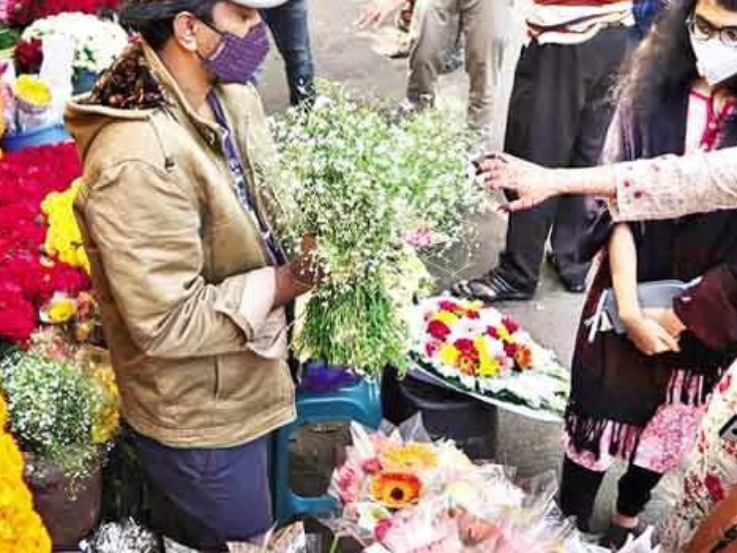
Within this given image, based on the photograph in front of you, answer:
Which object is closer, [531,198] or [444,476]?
[444,476]

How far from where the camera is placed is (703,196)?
8.66 ft

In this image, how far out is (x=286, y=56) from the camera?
18.2 ft

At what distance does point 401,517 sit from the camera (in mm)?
1756

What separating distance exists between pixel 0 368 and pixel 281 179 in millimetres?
1013

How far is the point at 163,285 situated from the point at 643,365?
4.95 feet

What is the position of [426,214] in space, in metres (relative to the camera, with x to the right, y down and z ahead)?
(0.13, -0.14, 2.30)

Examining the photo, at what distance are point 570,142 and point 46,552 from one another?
364 centimetres

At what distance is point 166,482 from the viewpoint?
2438mm

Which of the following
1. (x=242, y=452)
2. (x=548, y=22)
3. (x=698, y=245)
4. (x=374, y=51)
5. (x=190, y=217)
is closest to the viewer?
(x=190, y=217)

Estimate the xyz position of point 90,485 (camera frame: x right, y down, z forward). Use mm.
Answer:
(-709, 533, 2632)

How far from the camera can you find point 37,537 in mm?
1082

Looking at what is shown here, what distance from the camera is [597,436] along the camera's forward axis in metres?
3.08

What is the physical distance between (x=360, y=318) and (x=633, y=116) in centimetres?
104

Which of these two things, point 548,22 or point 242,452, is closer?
point 242,452

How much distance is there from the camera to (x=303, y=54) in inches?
217

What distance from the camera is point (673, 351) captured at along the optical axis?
9.46ft

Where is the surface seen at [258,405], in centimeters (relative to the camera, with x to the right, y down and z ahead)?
(-25, 29, 238)

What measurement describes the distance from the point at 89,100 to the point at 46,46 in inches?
99.5

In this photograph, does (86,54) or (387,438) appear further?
(86,54)

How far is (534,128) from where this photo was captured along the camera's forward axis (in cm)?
443

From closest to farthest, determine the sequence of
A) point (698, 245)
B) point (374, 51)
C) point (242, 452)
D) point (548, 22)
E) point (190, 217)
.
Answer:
1. point (190, 217)
2. point (242, 452)
3. point (698, 245)
4. point (548, 22)
5. point (374, 51)

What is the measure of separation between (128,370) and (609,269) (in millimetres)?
1350
